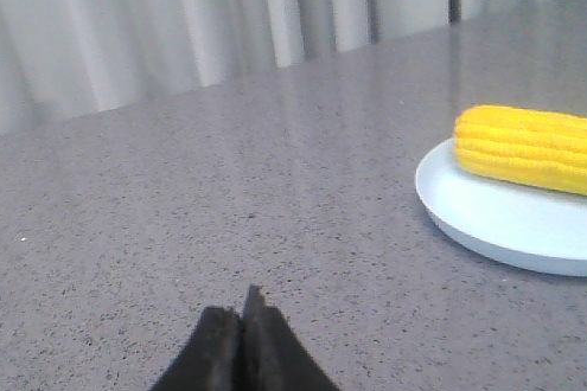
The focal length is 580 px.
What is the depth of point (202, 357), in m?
0.097
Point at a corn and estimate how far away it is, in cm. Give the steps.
Position in the image: (555, 151)
Edge pixels: (535, 184), (545, 112)
Apparent size = √((545 - 535)² + (184 - 112)²) = 73 px
Physical size ≈ 4.9 cm
Depth = focal length × physical size / apparent size = 580 × 4.9 / 73 = 38.9 cm
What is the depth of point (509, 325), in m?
0.308
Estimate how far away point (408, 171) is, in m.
0.466
